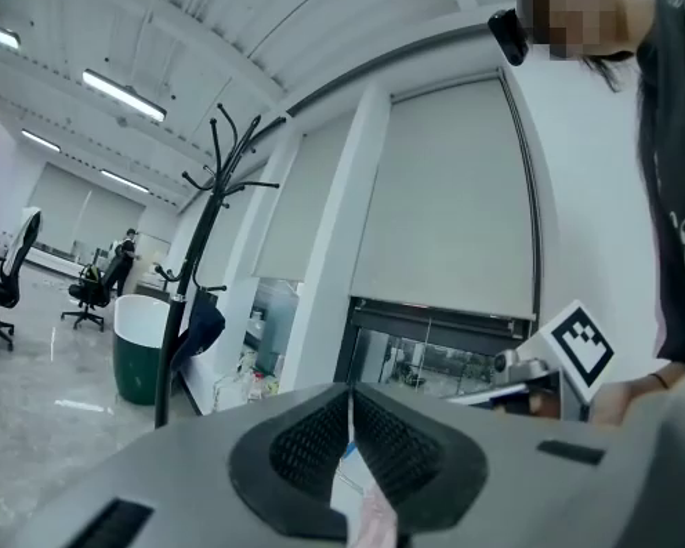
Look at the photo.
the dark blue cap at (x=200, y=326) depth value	23.2 inches
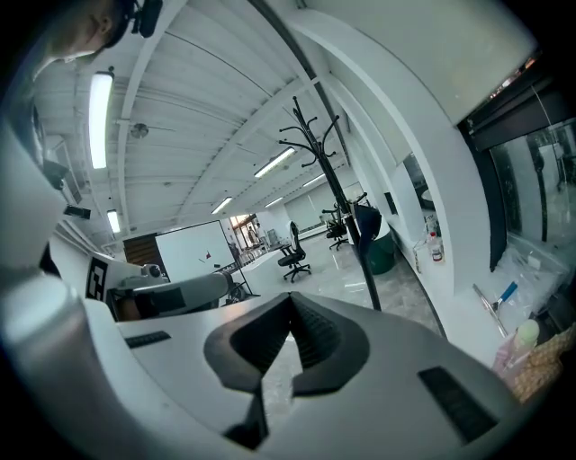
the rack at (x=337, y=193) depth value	29.1 inches
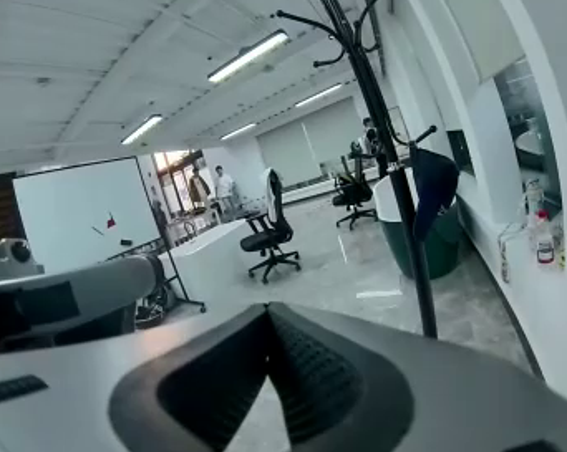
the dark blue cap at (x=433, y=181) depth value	24.7 inches
